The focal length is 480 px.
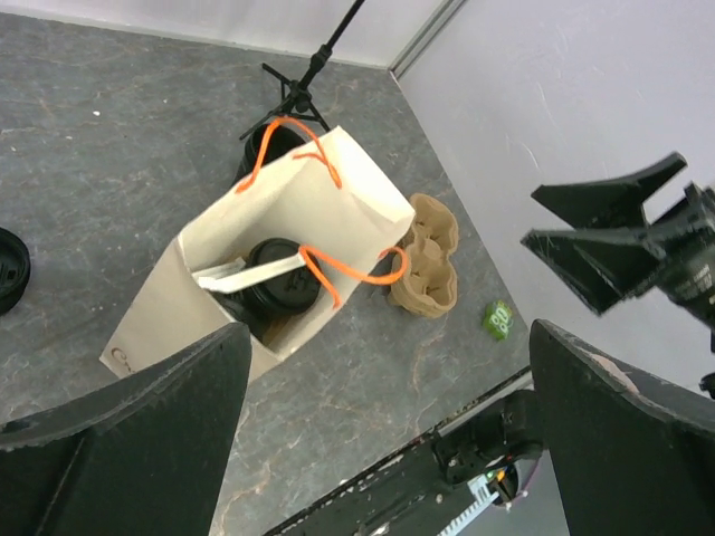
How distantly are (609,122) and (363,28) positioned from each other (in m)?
0.503

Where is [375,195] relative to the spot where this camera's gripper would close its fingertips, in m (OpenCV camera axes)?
(0.010, -0.090, 0.331)

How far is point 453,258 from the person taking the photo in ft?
2.983

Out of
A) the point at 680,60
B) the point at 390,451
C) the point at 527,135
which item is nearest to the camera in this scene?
the point at 390,451

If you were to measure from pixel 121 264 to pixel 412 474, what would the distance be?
1.493ft

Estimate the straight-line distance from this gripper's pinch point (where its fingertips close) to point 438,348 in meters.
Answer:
0.658

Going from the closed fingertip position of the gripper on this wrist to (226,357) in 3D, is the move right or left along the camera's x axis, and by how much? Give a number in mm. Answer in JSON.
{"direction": "left", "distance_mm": 43}

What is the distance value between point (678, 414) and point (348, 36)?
101.1 cm

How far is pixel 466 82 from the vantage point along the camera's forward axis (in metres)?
0.995

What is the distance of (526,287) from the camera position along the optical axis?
966 millimetres

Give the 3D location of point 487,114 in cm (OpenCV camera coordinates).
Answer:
(26.7, -31.4, 96.9)

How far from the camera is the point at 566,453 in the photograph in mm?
112

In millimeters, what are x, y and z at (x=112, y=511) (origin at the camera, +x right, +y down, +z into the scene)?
(-38, 38, 78)

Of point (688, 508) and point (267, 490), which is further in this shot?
point (267, 490)

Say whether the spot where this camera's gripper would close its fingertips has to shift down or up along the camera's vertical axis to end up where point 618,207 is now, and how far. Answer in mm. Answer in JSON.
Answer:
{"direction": "up", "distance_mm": 72}

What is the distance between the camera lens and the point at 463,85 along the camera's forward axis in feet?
3.288

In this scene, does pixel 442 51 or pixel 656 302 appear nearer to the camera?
pixel 656 302

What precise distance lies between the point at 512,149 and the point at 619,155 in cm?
20.8

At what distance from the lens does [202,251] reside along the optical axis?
418 mm

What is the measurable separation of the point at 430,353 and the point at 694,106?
1.848 ft

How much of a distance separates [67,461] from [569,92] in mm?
946

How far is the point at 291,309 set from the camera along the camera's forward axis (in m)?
0.527

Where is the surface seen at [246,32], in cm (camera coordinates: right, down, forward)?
(-19.0, -40.6, 84.7)

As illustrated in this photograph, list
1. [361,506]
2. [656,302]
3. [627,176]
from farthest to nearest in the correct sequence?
[656,302] > [361,506] > [627,176]

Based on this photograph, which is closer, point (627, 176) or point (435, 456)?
point (627, 176)

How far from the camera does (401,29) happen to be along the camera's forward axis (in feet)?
3.298

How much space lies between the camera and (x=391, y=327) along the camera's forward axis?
75.1 centimetres
